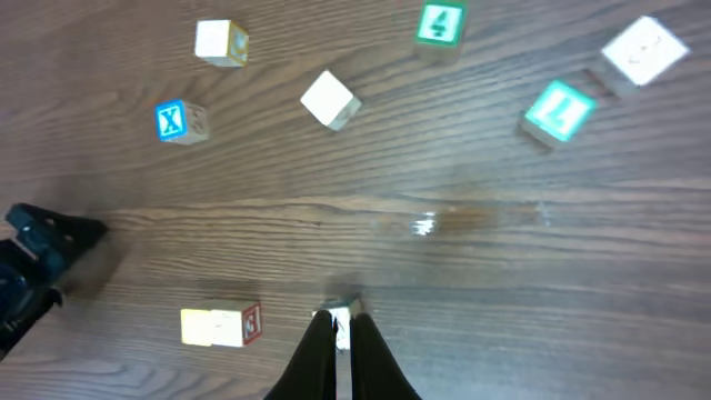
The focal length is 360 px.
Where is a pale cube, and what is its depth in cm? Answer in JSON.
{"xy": [329, 100], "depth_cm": 26.8}
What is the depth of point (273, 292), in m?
0.32
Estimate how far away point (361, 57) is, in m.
0.29
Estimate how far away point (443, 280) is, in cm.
27.4
